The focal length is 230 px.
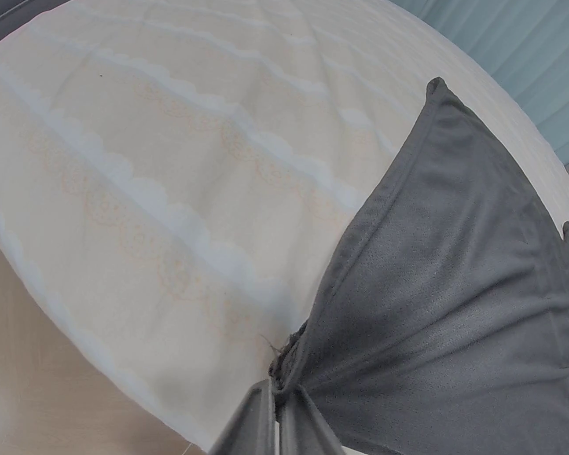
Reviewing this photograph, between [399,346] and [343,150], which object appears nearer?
[399,346]

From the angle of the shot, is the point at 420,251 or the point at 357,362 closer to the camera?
the point at 357,362

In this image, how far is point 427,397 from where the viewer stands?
0.307 feet

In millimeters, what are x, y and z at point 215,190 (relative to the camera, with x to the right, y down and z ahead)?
(-35, -20, 117)

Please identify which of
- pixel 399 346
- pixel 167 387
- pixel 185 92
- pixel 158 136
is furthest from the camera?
pixel 185 92

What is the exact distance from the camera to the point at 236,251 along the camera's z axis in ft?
0.347

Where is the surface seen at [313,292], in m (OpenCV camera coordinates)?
(0.014, 0.031, 0.106)

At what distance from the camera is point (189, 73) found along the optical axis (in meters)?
0.155

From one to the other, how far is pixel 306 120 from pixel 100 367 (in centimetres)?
19.2

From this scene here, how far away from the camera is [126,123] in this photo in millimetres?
122

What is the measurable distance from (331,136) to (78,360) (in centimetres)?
20.2

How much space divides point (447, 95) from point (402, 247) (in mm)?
262

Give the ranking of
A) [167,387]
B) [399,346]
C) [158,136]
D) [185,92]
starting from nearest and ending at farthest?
[167,387] → [399,346] → [158,136] → [185,92]

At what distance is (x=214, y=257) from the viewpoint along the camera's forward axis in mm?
102

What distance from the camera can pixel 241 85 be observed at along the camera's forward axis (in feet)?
0.526

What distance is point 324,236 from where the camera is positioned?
12.1cm

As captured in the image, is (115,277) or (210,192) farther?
(210,192)

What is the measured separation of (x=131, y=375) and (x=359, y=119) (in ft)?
0.733

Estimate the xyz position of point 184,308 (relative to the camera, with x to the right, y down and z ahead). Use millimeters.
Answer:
(-44, 34, 89)

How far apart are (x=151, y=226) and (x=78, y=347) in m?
0.071

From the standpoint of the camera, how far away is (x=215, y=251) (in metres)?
0.103

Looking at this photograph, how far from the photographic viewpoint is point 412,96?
0.236 m

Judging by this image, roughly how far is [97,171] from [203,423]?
0.140 meters
